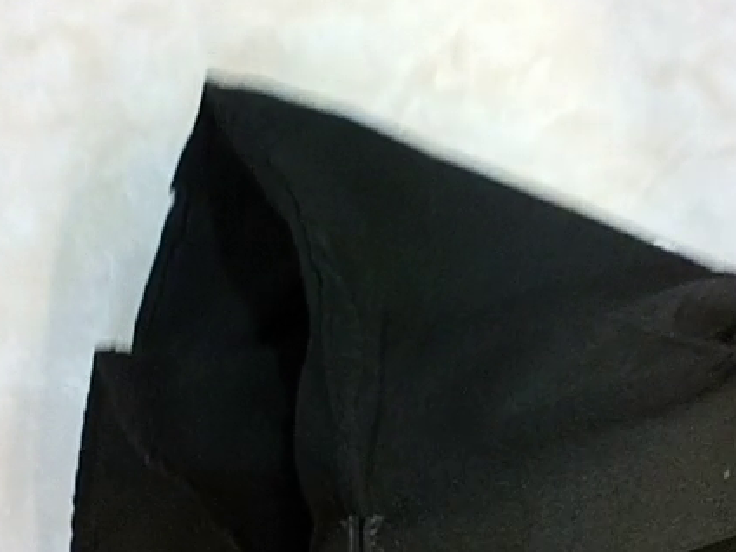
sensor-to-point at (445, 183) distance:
25 centimetres.
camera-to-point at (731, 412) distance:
23 centimetres.
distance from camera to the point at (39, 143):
24 centimetres.
